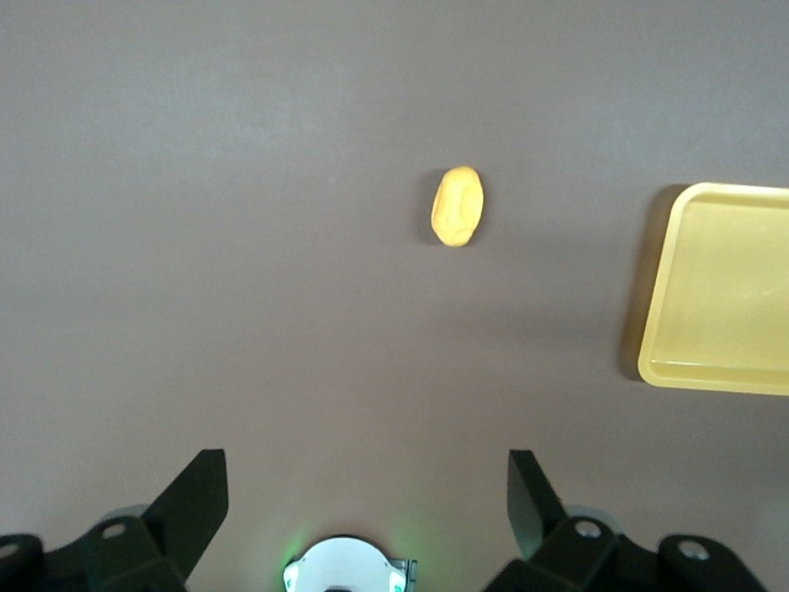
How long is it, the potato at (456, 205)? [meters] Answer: Approx. 0.092 meters
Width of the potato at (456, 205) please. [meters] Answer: Approx. 0.058 meters
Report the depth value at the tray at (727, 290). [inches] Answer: Approx. 23.8 inches
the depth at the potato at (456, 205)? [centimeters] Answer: Approx. 54.4 centimeters
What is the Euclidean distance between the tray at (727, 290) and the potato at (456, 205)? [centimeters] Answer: Approx. 37.3 centimeters
